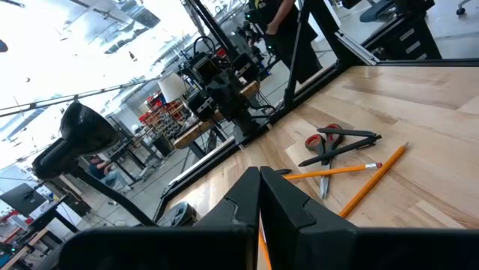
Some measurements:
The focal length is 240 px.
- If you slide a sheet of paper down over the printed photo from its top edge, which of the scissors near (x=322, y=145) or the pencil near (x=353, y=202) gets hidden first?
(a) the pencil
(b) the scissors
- b
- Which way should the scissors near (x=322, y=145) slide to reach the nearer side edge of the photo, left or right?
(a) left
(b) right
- b
